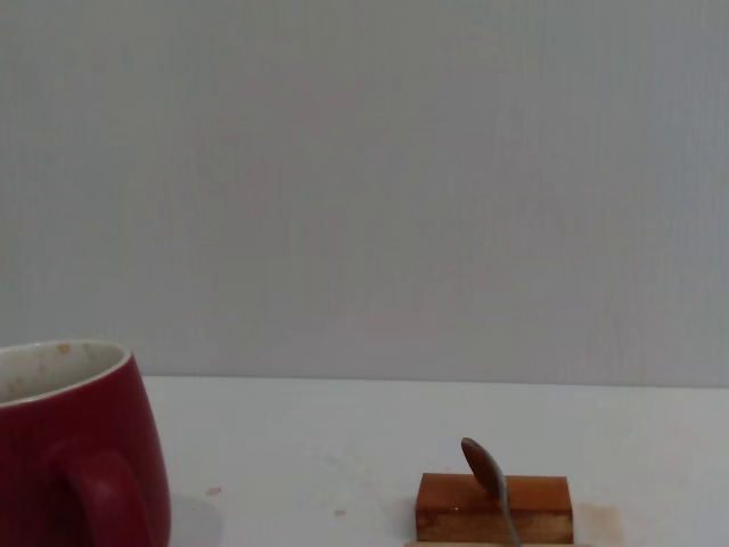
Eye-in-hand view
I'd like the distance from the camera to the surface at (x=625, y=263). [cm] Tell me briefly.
In this image, the depth of the surface at (x=625, y=263) is roughly 42.6 centimeters.
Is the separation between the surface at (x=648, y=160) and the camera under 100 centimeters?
yes
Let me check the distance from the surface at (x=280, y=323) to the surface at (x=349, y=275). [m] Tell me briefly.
The surface at (x=280, y=323) and the surface at (x=349, y=275) are 0.060 meters apart.
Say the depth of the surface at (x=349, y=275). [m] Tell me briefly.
The z-distance from the camera to the surface at (x=349, y=275) is 0.457 meters.
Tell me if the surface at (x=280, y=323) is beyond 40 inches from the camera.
no
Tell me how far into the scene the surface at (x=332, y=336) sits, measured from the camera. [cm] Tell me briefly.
In this image, the depth of the surface at (x=332, y=336) is roughly 47.0 centimeters.
